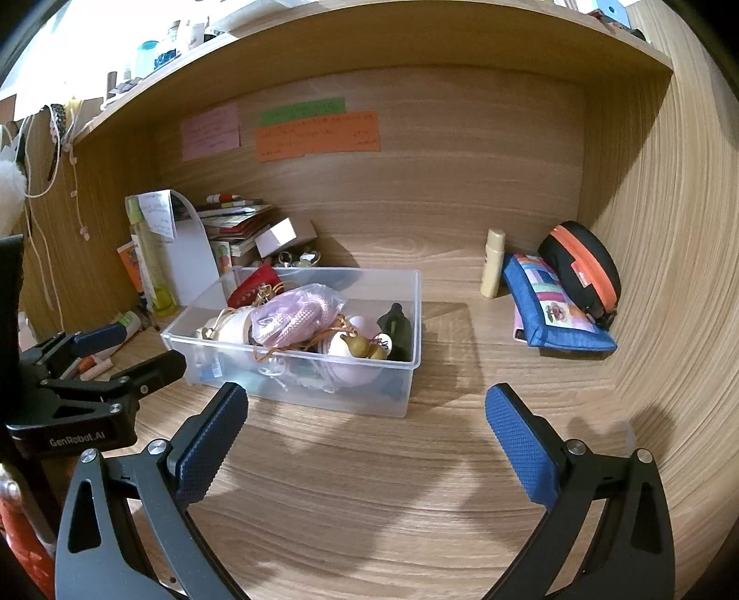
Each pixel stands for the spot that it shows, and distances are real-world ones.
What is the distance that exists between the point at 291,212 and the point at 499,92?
0.380m

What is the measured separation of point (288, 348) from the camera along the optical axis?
0.221m

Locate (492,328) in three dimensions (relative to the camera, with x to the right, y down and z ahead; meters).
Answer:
(0.165, 0.026, 0.345)

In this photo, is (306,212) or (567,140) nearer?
(567,140)

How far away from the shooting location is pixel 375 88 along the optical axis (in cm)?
31.7

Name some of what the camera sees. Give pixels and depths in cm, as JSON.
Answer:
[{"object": "cream tube", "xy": [491, 262], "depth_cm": 37.2}, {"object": "blue patchwork pencil case", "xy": [554, 305], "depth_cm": 26.8}]

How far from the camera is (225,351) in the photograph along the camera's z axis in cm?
23.4

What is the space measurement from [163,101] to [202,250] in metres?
0.268

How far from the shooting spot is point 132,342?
356mm

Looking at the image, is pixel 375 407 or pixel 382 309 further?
pixel 382 309

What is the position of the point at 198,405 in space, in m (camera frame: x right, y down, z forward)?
(-0.180, 0.106, 0.260)

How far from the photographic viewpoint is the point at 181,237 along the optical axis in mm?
369

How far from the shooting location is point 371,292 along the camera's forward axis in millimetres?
355

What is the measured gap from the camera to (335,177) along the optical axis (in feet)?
1.329

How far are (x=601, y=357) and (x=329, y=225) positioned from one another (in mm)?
449

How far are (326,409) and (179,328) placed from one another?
0.595 ft

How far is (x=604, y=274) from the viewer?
22.8 cm

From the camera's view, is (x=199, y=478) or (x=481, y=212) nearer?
(x=199, y=478)
